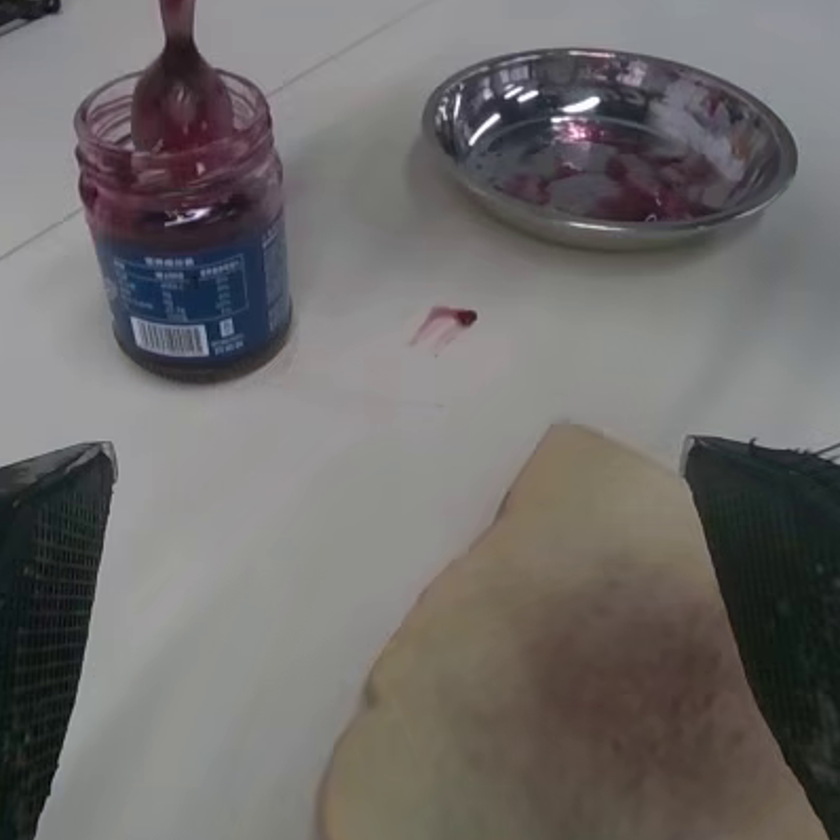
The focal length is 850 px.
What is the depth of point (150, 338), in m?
0.251
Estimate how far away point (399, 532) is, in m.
0.227
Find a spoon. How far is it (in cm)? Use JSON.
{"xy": [169, 55], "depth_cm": 21.8}
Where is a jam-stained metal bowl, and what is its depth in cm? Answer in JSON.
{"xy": [608, 138], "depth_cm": 35.9}
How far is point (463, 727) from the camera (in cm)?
17.8
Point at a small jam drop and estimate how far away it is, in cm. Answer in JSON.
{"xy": [465, 319], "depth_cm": 28.7}
